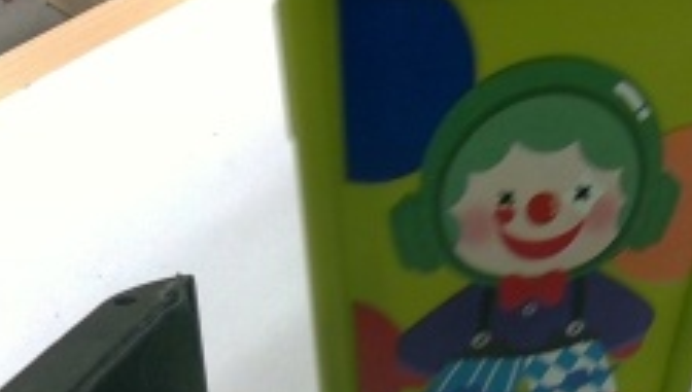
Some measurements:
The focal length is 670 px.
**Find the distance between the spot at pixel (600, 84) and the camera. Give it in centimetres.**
10.2 cm.

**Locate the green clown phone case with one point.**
(535, 202)

